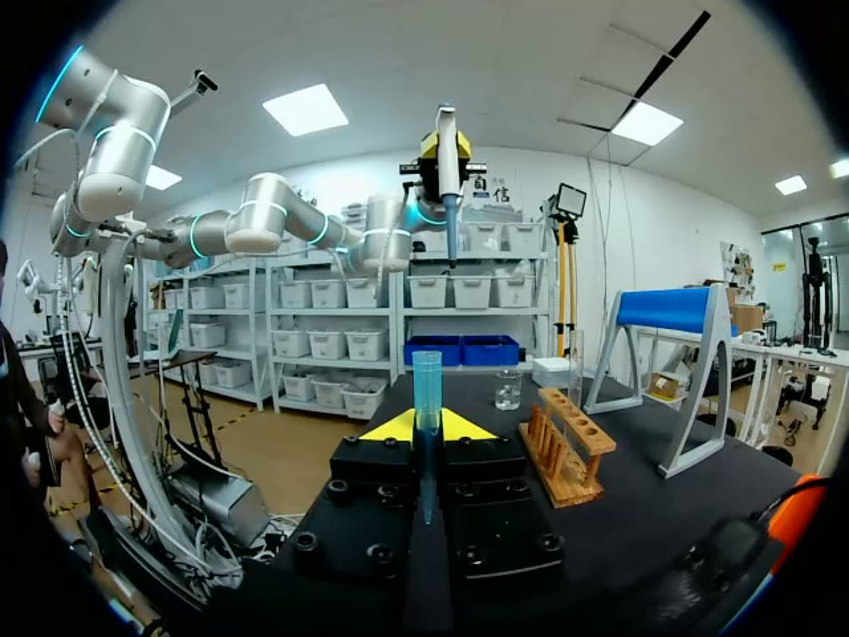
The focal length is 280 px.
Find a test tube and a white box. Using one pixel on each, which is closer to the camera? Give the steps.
Test tube: at (426, 385), depth ≈ 10.5 cm
White box: at (426, 288), depth ≈ 201.9 cm
Comparison: 10.5 < 201.9
Closer to the camera: test tube
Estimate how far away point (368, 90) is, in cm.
165.7
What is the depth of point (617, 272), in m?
2.455
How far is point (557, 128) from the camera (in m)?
2.033
